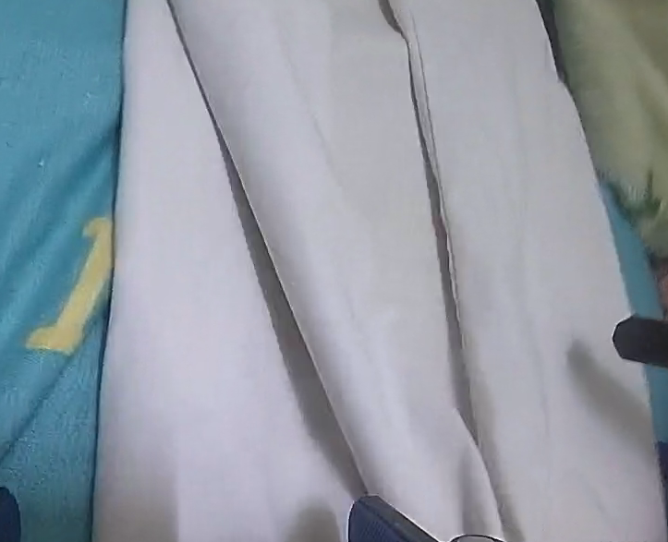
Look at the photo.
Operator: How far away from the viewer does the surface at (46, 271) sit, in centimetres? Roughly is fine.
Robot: 17 cm
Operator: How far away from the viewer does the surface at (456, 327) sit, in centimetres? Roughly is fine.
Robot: 25 cm
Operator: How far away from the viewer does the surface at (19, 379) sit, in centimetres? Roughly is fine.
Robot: 15 cm
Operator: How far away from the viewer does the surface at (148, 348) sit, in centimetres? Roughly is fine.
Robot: 17 cm
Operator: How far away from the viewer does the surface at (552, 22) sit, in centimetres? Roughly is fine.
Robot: 47 cm
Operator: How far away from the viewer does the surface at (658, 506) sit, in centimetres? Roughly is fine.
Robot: 30 cm
